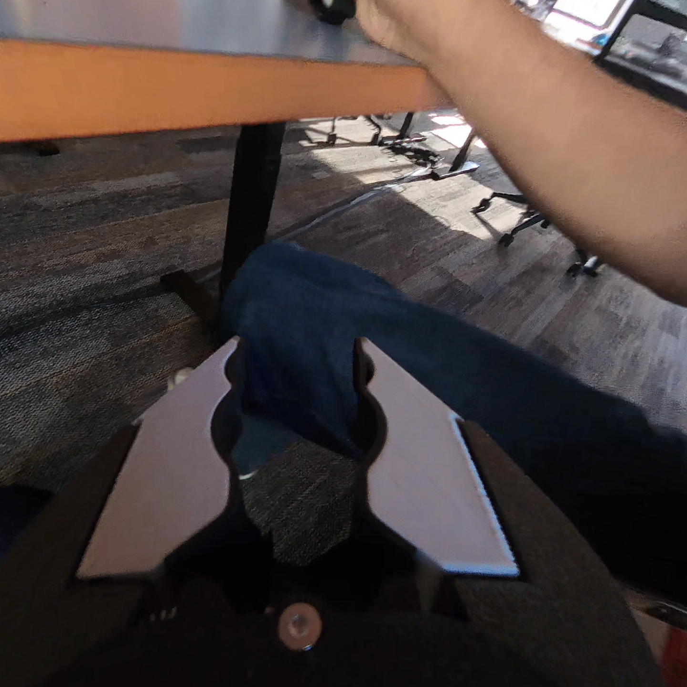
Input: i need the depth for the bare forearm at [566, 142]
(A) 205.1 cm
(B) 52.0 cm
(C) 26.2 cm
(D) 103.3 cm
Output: C
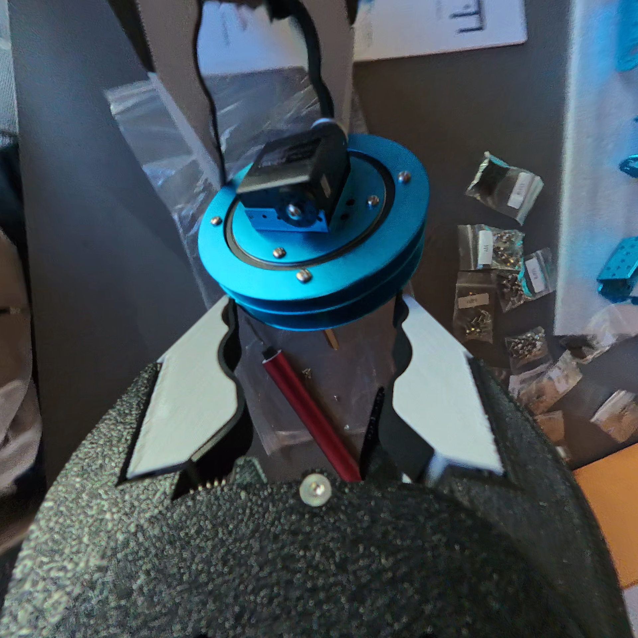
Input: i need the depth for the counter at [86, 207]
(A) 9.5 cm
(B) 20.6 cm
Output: B
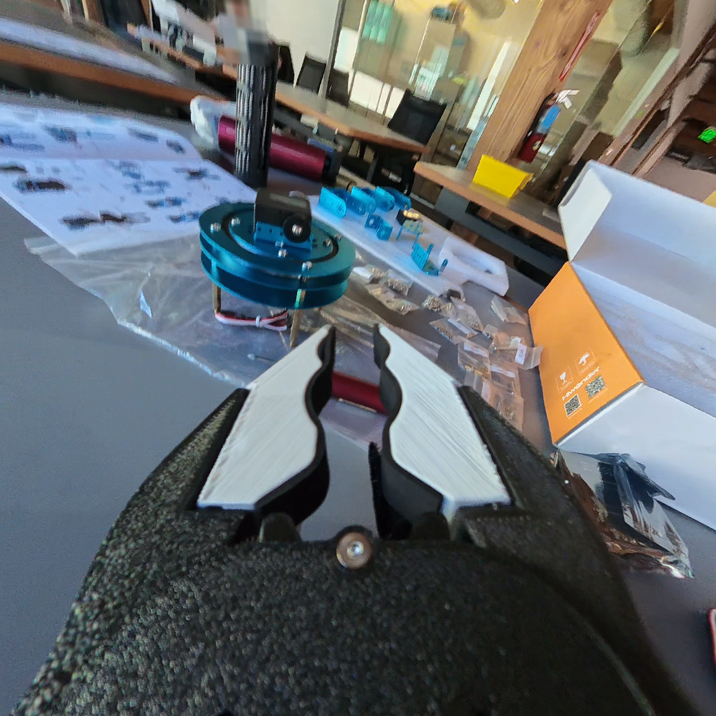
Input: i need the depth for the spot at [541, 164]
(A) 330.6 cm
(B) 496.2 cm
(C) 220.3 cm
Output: A
